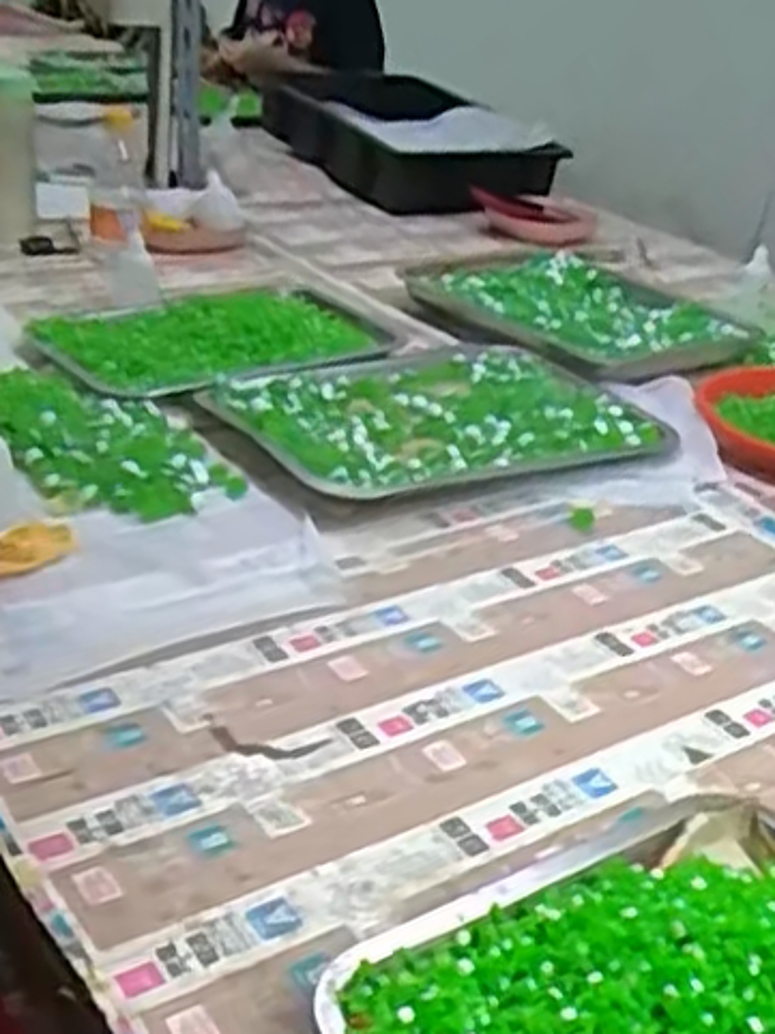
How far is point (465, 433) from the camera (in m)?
1.050
